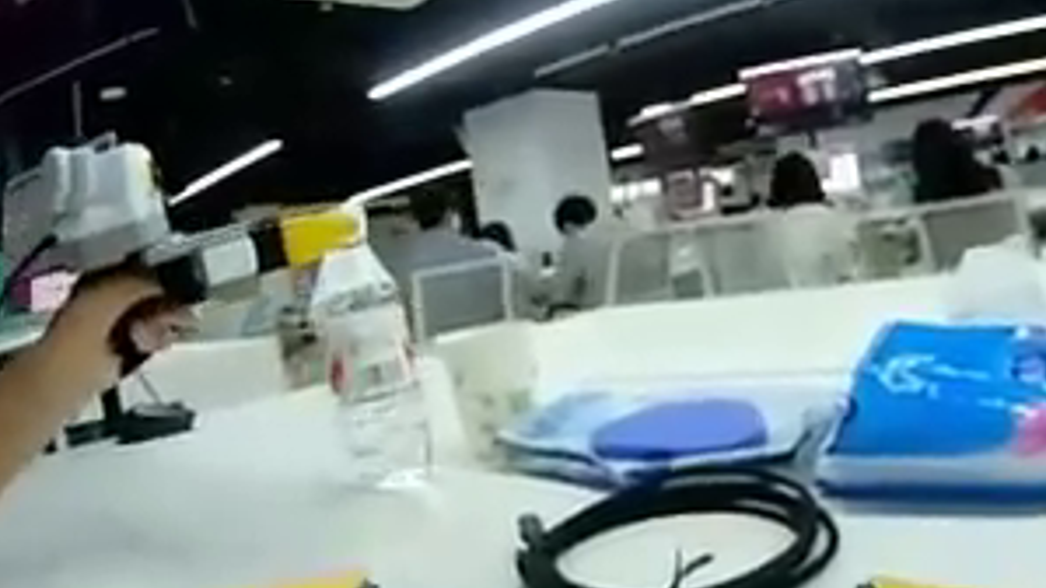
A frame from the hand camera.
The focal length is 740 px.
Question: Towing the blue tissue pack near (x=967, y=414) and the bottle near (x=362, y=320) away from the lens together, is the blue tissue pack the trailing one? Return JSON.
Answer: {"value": "yes"}

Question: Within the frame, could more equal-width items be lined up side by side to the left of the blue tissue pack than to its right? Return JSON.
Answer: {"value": "yes"}

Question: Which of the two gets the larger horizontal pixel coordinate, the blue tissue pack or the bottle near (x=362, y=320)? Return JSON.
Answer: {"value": "the blue tissue pack"}

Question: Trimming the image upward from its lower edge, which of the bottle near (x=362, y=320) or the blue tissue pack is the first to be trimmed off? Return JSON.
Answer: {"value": "the blue tissue pack"}

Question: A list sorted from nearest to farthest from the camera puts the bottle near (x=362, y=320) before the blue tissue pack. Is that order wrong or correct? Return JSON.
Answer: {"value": "wrong"}

